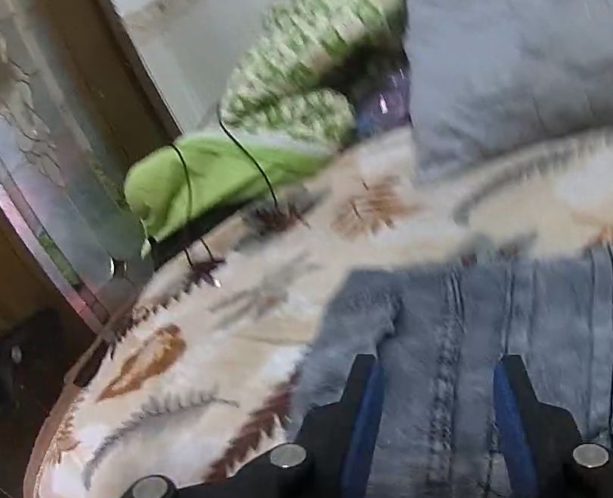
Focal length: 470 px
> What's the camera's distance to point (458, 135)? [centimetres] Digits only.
56.0
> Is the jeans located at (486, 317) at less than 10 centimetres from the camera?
no
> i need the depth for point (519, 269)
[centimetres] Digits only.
27.8
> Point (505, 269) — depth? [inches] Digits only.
11.2
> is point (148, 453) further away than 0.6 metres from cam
no
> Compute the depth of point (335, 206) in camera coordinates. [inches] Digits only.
27.0
